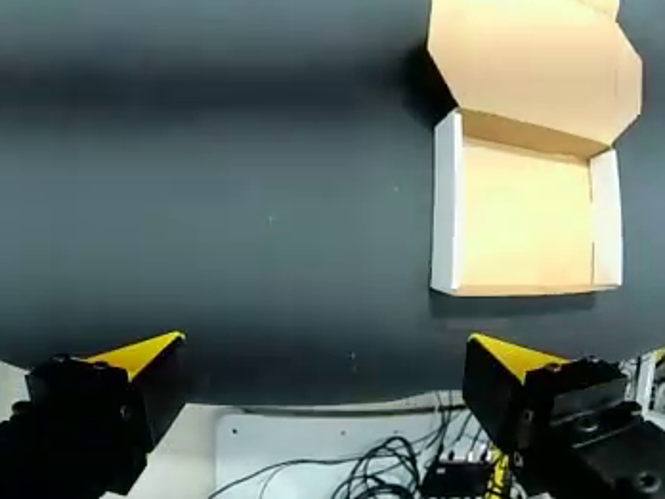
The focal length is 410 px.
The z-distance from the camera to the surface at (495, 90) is 11.6 inches.
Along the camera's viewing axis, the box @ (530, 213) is 13.7 inches out.
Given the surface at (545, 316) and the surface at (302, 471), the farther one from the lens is the surface at (302, 471).
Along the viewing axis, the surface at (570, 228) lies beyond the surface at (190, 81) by 2.2 inches.
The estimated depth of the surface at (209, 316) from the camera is 11.8 inches.
